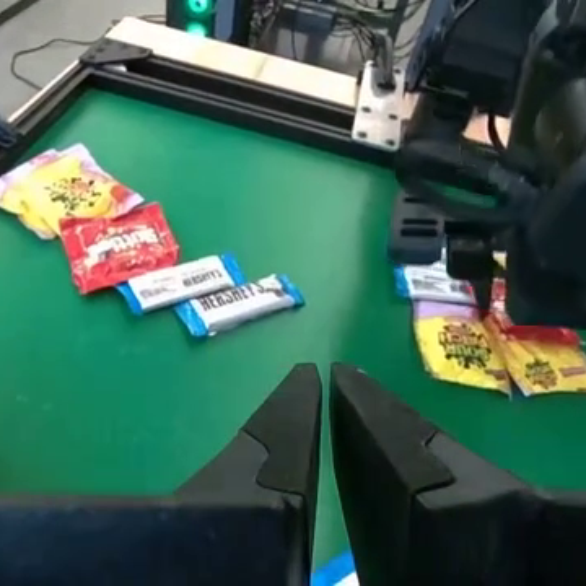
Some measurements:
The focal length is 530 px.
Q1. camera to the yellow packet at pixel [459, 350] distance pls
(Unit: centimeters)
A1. 39.1 centimeters.

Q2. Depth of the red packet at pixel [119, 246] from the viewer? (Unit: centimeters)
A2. 39.7 centimeters.

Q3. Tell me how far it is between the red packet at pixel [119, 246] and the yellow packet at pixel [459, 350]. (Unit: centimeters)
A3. 26.6 centimeters.

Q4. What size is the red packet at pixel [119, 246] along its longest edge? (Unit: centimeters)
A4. 7.8 centimeters.

